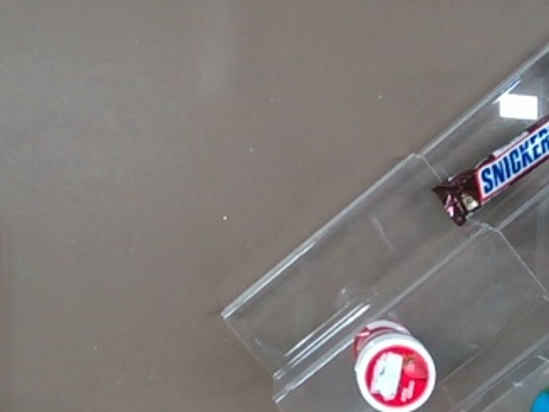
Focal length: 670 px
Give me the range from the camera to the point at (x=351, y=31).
Approximately 60.0 cm
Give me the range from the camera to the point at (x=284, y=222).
Approximately 60.7 cm
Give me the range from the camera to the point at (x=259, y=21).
Approximately 60.4 cm
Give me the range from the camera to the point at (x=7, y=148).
Approximately 62.4 cm
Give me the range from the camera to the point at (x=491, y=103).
Approximately 59.0 cm
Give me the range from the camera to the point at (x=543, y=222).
Approximately 58.5 cm
